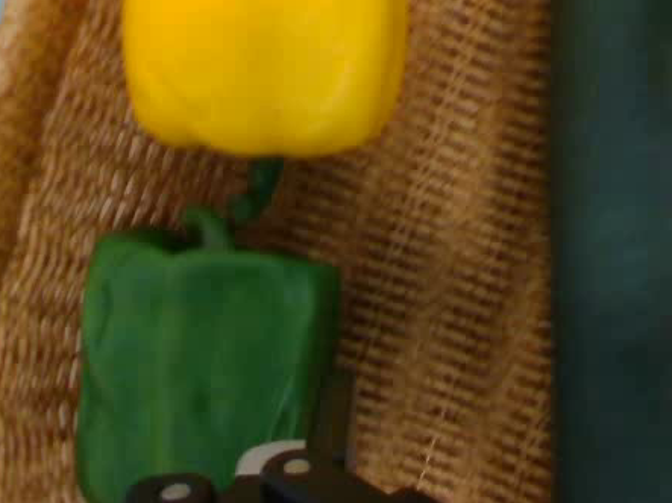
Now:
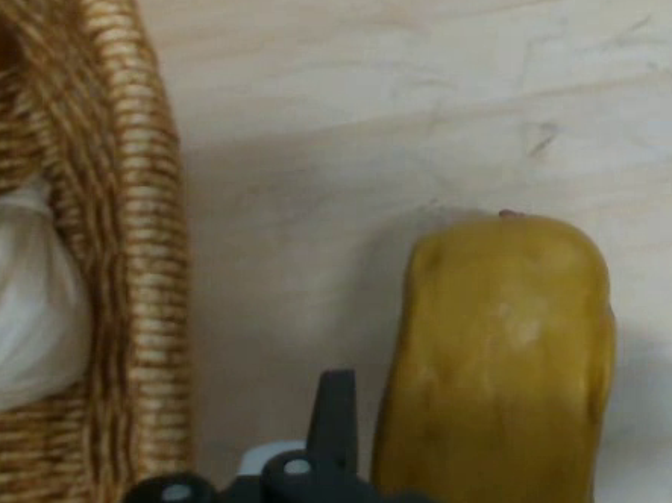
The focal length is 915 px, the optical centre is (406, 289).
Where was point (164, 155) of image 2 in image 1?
out of view
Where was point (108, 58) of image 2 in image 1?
out of view
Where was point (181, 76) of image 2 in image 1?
out of view
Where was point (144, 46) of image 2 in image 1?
out of view
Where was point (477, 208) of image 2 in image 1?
out of view
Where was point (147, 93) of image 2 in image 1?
out of view
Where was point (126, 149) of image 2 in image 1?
out of view
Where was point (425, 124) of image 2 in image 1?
out of view
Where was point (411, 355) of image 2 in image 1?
out of view
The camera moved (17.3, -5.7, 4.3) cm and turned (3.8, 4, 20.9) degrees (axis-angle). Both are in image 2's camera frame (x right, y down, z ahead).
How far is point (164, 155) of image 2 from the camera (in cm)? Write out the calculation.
Match in image 1: out of view, so can't triangulate
Estimated depth ~ 17.9 cm
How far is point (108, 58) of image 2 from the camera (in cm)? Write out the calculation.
Match in image 1: out of view, so can't triangulate
Estimated depth ~ 17.9 cm
